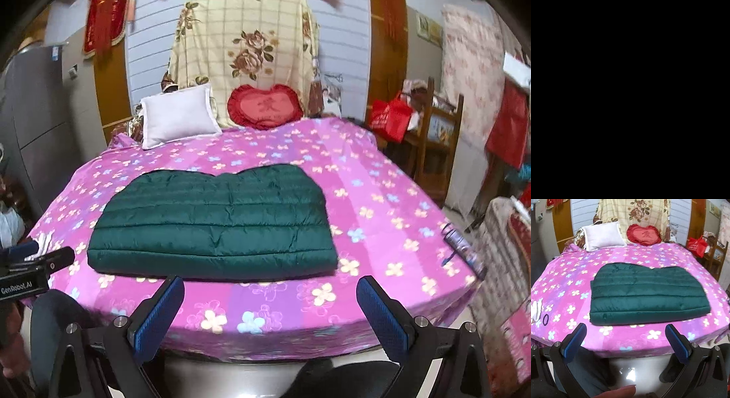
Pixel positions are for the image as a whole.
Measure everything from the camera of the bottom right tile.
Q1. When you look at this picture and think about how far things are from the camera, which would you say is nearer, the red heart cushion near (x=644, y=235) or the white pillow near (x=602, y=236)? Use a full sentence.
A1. Checking the red heart cushion near (x=644, y=235) against the white pillow near (x=602, y=236), the one with less depth is the white pillow.

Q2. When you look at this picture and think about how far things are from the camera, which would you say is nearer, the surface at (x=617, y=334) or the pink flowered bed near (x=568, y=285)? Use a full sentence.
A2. Checking the surface at (x=617, y=334) against the pink flowered bed near (x=568, y=285), the one with less depth is the surface at (x=617, y=334).

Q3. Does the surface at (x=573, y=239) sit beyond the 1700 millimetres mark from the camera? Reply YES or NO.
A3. NO

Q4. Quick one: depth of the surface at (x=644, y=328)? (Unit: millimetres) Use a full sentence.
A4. In this image, the depth of the surface at (x=644, y=328) is roughly 281 millimetres.

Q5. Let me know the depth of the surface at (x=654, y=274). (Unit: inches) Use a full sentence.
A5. Measured from the camera, the surface at (x=654, y=274) is 13.5 inches away.

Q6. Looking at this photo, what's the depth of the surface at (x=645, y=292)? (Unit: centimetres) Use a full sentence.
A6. The estimated depth of the surface at (x=645, y=292) from the camera is 27.3 centimetres.

